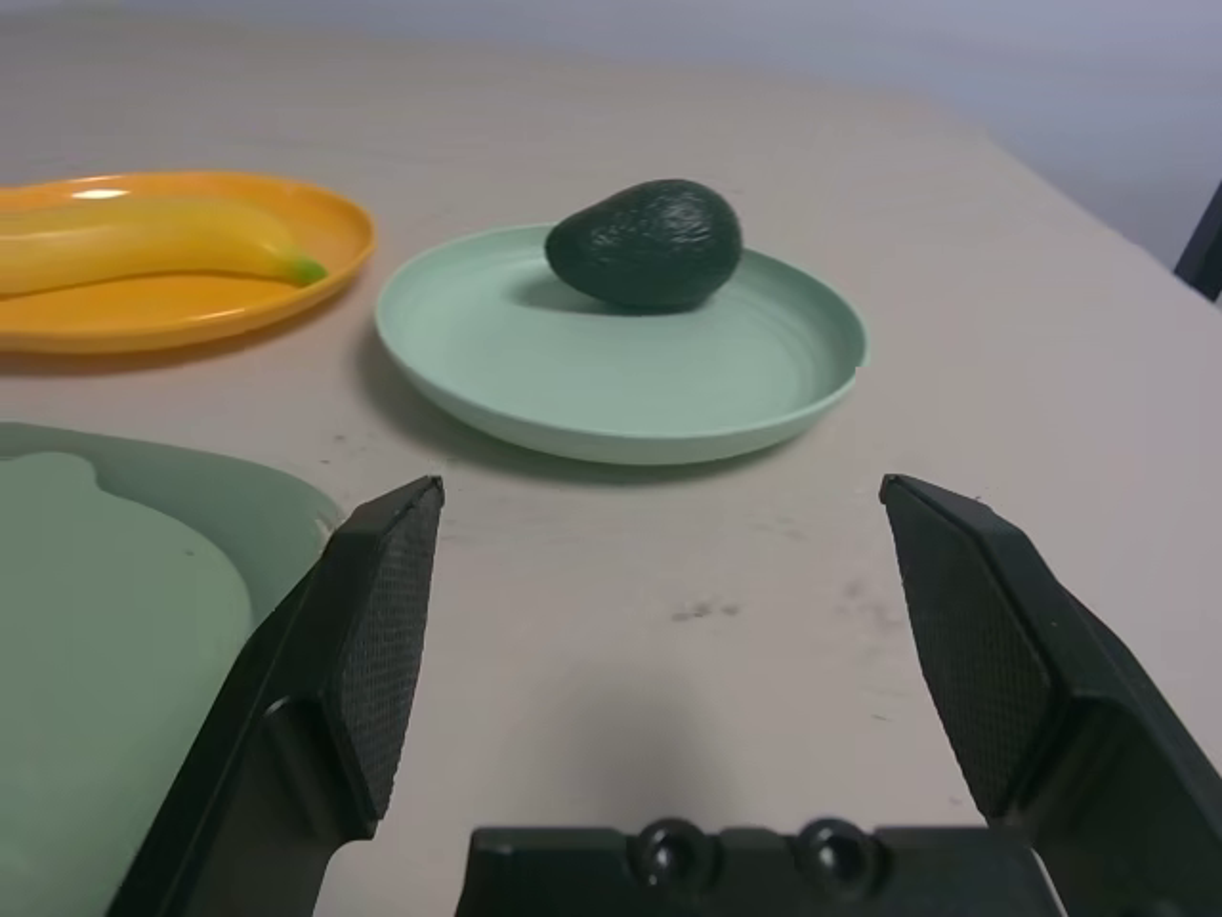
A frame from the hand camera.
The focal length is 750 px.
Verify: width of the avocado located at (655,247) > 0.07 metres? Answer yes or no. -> No
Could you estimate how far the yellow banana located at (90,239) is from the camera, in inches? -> 11.8 inches
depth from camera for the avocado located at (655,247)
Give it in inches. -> 11.6 inches
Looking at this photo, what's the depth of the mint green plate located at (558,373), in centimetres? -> 27.6 centimetres
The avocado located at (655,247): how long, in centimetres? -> 7.5 centimetres
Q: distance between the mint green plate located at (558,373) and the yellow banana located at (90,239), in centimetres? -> 20.0 centimetres
